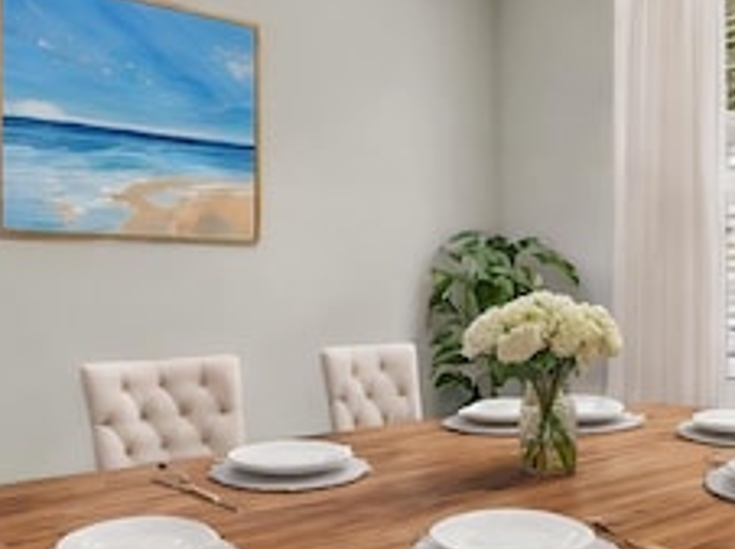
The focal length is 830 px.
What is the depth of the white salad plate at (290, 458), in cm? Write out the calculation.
Opposite edges: (226, 458), (354, 458)
True span ≈ 27.6 cm
Span in the image = 354 - 226 = 128 px
Depth = focal length * true span / span in the image = 830 * 27.6 / 128 = 179.0 cm
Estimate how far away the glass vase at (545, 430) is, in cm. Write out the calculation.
Opposite edges: (547, 372), (554, 475)
True span ≈ 22.1 cm
Span in the image = sqrt((554 - 547)^2 + (475 - 372)^2) = 103 px
Depth = focal length * true span / span in the image = 830 * 22.1 / 103 = 178.1 cm
